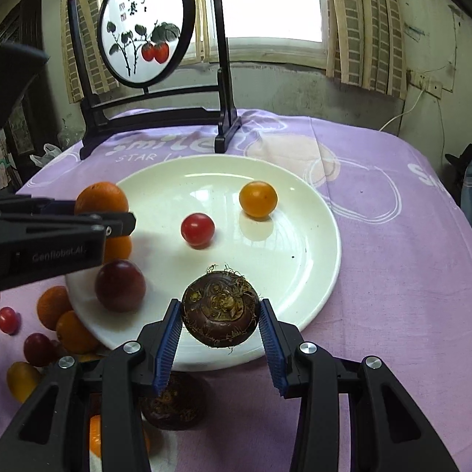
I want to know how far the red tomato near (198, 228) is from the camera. 7.8 inches
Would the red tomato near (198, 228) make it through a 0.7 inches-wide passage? no
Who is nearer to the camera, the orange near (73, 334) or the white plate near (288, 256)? the orange
